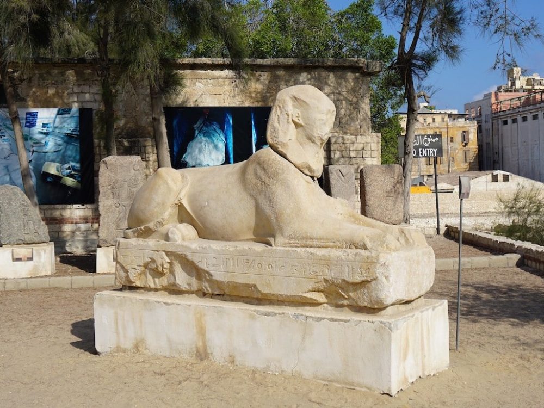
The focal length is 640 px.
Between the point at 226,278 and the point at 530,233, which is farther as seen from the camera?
the point at 530,233

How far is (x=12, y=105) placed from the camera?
439 inches

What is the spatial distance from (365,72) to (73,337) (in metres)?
9.87

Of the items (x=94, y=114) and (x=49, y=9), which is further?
(x=94, y=114)

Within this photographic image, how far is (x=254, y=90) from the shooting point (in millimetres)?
13523

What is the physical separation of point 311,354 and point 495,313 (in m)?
3.00

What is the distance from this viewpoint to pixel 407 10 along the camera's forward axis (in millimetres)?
12883

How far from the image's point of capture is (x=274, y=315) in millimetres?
4090

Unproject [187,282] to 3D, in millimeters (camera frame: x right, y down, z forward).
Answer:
(-595, 553, 4555)

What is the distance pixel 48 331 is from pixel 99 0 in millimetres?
6471

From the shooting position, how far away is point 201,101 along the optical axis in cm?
1327

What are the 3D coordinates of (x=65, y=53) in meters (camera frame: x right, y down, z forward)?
(-4.20, -3.06, 13.08)

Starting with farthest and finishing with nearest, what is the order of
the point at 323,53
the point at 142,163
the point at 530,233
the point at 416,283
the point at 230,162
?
the point at 323,53 → the point at 230,162 → the point at 530,233 → the point at 142,163 → the point at 416,283

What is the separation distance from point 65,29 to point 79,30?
1.13 metres

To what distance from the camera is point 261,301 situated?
426 cm

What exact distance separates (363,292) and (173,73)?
369 inches

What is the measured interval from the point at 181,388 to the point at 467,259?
610 cm

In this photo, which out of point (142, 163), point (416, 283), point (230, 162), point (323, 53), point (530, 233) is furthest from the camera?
point (323, 53)

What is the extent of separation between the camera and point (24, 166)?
36.8 ft

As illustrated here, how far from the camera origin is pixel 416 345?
3938mm

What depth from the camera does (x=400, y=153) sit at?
43.8 feet

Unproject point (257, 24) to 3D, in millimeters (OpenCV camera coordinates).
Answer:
(-566, -6797, 24312)
